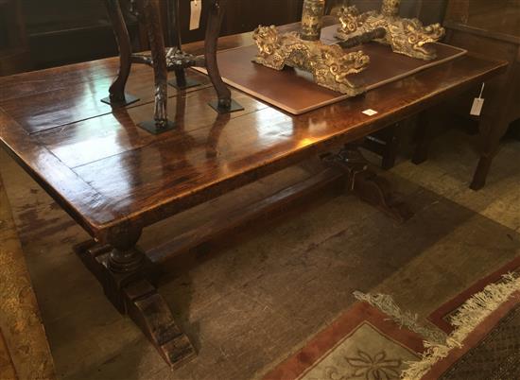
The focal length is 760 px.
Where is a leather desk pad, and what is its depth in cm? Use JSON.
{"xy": [302, 82], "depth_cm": 238.9}
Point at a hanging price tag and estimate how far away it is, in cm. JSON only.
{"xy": [477, 103], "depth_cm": 291.5}
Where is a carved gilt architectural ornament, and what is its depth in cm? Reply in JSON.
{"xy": [310, 59], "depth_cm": 237.1}
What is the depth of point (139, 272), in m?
2.298
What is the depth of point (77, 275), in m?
2.521
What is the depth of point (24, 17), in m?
3.177
